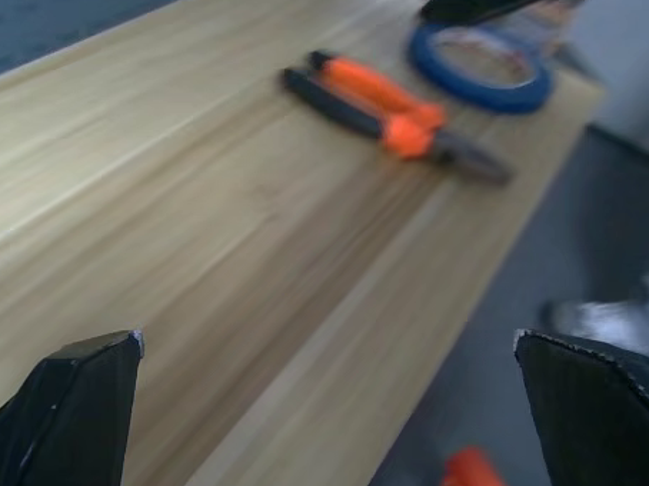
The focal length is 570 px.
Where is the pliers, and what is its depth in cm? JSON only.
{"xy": [349, 92], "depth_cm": 37.9}
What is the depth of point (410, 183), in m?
0.333
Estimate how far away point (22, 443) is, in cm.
6.5
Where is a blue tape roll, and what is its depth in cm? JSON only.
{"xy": [528, 97], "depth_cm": 40.9}
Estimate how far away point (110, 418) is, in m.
0.087
